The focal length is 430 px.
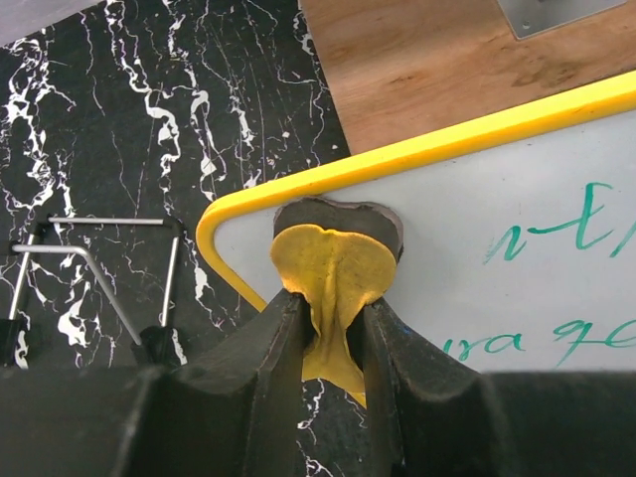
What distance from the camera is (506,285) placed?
135 millimetres

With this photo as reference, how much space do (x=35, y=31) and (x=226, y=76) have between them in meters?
0.247

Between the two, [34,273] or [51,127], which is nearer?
[34,273]

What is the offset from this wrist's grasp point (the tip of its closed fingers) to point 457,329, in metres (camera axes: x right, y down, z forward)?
(0.048, 0.015, 0.009)

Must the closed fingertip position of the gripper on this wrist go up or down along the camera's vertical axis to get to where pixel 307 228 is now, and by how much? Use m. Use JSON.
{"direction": "up", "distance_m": 0.022}

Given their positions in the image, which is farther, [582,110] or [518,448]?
[582,110]

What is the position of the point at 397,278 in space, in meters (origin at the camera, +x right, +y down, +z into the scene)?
(0.027, 0.014, 0.145)

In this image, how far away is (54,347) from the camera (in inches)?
15.39

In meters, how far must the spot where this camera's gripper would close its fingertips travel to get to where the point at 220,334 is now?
0.241

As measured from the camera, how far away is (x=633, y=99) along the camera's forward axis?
0.086 m

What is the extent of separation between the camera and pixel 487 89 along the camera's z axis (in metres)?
0.366

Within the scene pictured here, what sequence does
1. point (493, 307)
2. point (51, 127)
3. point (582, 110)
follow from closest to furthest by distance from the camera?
point (582, 110)
point (493, 307)
point (51, 127)

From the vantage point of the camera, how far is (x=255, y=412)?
63mm

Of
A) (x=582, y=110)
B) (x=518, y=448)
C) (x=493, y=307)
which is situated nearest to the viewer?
(x=518, y=448)

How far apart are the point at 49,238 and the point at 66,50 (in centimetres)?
21.8

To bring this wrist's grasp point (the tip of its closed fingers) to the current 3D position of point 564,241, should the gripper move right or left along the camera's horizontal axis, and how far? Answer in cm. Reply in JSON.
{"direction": "right", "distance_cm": 6.5}

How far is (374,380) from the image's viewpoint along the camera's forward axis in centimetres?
9.8

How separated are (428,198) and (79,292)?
0.383 meters

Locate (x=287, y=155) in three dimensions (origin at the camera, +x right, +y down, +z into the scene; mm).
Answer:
(-27, -76, 399)

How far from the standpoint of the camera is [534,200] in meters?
0.109

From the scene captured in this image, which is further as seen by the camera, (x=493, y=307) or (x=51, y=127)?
(x=51, y=127)

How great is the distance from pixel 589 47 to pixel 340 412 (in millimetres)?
372

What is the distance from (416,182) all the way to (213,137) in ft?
1.110

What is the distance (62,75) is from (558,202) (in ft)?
1.732

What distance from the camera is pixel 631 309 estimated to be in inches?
5.17

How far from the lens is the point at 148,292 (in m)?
0.388

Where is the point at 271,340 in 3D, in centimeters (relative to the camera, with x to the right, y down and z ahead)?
(-1.0, 2.3, 9.6)
